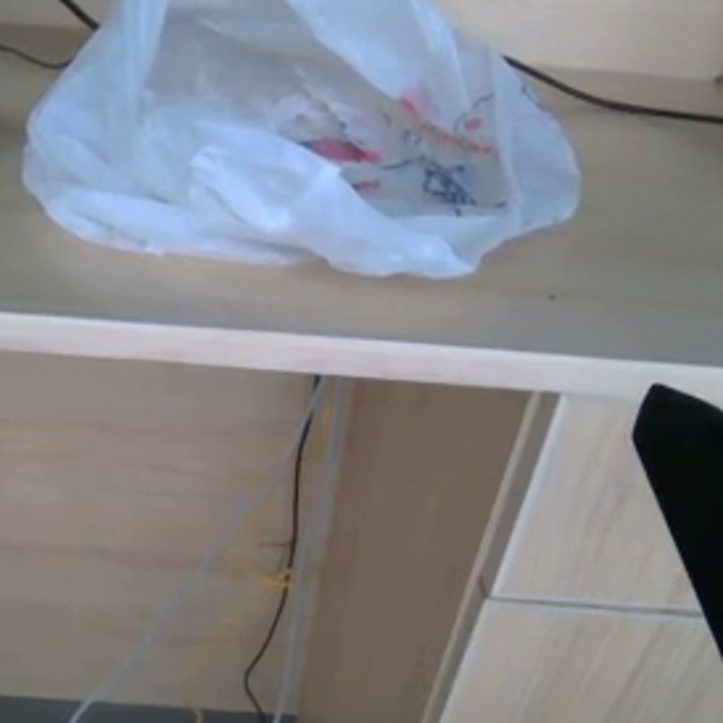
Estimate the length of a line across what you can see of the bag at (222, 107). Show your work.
Physical size ≈ 29.3 cm
Endpoints: (43, 100), (554, 121)
Size in pixels = √((554 - 43)² + (121 - 100)²) = 511 px
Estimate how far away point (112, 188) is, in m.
0.414
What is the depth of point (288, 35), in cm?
58.5
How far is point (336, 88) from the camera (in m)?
0.584
